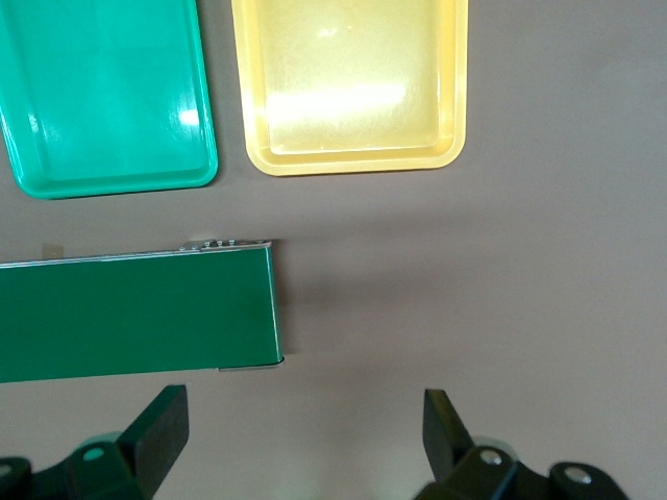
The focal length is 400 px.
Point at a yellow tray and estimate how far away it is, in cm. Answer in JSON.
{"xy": [348, 83], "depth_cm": 49.5}
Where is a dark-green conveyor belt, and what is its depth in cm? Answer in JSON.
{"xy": [137, 313], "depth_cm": 48.9}
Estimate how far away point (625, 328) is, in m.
0.578
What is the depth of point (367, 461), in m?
0.626
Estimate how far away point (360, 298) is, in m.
0.562
